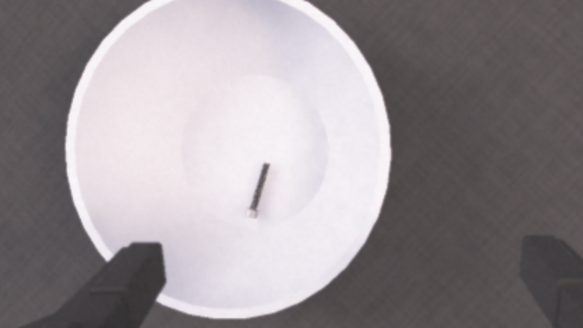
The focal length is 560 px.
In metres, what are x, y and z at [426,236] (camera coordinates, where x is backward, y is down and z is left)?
(-0.204, 0.027, -0.050)

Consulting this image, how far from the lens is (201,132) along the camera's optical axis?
0.22m

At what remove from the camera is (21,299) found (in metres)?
0.24

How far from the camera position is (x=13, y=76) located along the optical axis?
0.24 meters

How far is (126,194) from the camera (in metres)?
0.21

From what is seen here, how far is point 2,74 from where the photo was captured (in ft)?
0.80

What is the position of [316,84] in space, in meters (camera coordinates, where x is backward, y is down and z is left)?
(-0.205, -0.029, -0.009)

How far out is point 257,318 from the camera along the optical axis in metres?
0.22

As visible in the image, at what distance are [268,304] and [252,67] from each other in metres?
0.09

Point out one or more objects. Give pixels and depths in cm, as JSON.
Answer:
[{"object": "bowl", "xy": [210, 136], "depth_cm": 21.9}, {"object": "bolt", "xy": [258, 192], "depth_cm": 21.1}]

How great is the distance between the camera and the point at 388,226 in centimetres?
20.7

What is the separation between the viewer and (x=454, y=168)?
0.20 metres
